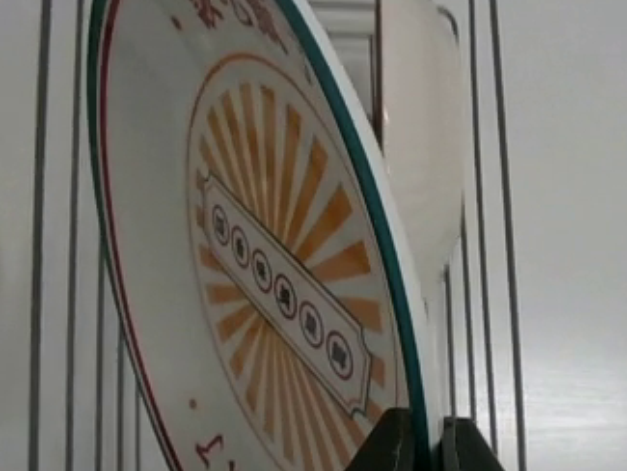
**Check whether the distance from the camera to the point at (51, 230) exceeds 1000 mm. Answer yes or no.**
No

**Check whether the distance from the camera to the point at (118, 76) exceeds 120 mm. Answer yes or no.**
Yes

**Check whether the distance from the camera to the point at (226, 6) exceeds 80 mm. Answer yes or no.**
Yes

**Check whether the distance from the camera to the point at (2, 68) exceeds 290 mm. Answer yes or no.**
Yes

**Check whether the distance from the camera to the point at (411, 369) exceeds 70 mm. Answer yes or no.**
Yes

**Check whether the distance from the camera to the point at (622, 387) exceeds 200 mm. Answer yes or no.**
Yes

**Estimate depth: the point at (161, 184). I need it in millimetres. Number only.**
250

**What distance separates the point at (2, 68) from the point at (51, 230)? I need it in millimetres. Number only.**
118

